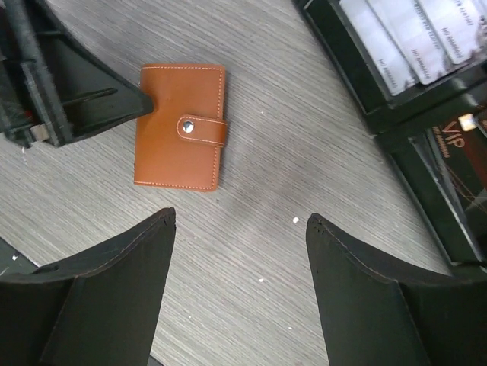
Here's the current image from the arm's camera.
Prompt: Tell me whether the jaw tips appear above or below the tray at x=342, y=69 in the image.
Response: below

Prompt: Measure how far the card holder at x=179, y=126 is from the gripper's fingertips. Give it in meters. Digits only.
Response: 0.12

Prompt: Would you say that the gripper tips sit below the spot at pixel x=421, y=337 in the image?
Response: no

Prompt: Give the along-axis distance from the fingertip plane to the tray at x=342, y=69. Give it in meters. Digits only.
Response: 0.11

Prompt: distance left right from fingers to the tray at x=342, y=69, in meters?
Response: right by 0.07

